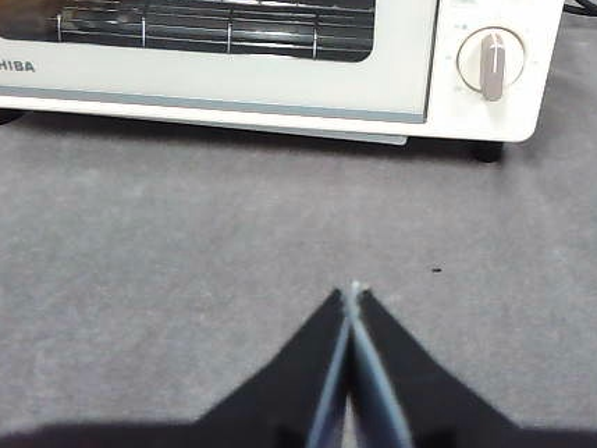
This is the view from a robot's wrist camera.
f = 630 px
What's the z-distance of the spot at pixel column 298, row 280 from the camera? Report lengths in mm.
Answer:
Around 311 mm.
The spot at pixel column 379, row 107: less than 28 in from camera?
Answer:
Yes.
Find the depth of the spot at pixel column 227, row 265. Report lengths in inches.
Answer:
Around 12.6 in.
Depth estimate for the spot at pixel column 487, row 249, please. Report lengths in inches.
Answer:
Around 12.9 in.
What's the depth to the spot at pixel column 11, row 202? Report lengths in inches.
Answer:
Around 14.2 in.
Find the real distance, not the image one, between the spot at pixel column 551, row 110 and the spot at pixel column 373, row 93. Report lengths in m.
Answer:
Around 0.175 m.
